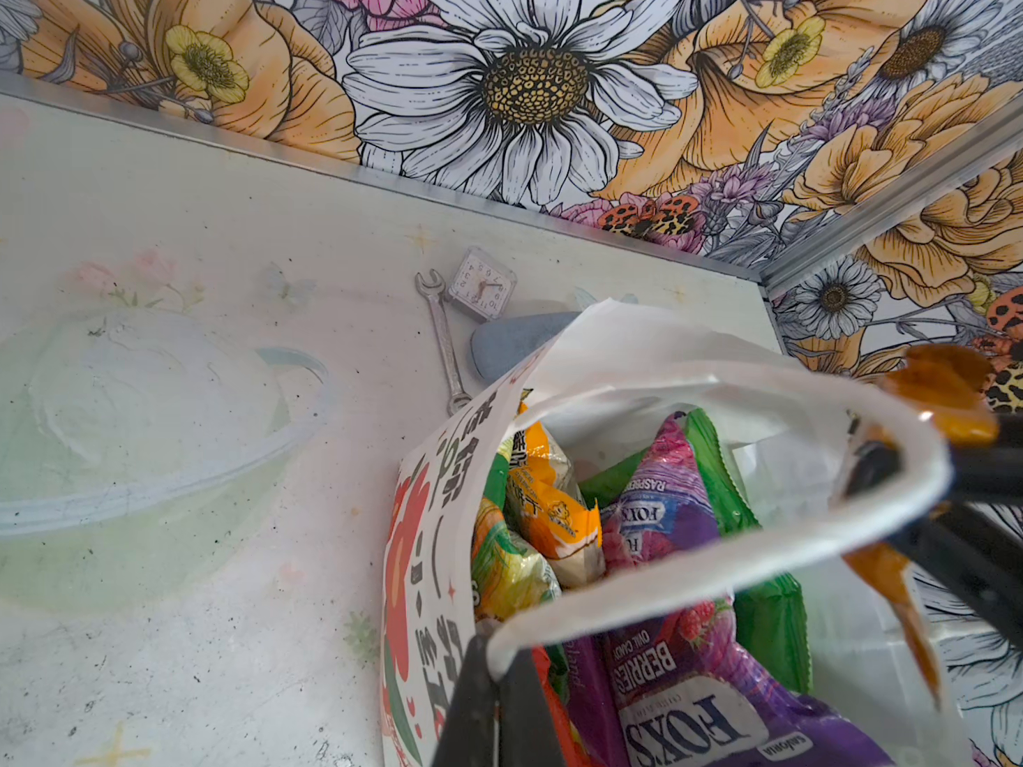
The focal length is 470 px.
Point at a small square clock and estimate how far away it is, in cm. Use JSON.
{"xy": [481, 289], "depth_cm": 47.0}
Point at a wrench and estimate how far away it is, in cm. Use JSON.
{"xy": [429, 286], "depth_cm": 46.4}
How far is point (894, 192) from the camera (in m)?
0.662
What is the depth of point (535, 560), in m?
0.206
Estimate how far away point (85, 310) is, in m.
0.330
